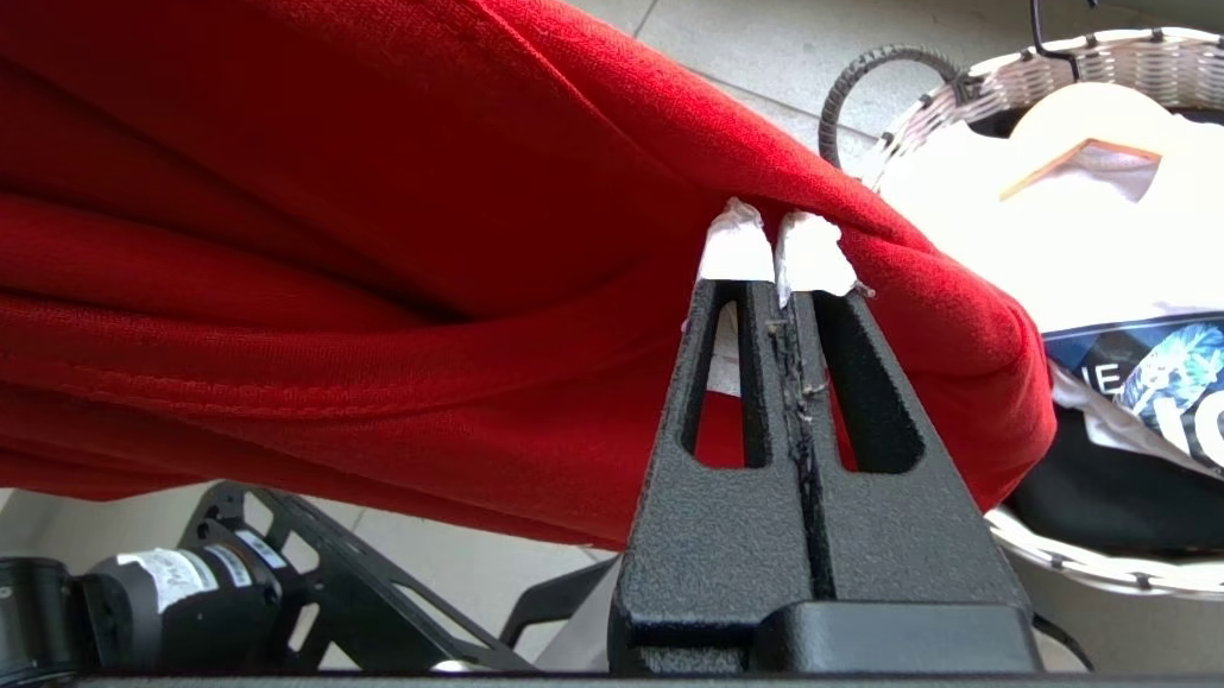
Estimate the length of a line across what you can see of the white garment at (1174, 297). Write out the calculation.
True size ≈ 20.6 cm
Opposite edges: (1144, 452), (1208, 125)
Size in pixels = √((1208 − 1144)² + (452 − 125)²) = 333 px
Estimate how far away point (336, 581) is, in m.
0.471
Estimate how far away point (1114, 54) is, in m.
0.529
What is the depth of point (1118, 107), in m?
0.506
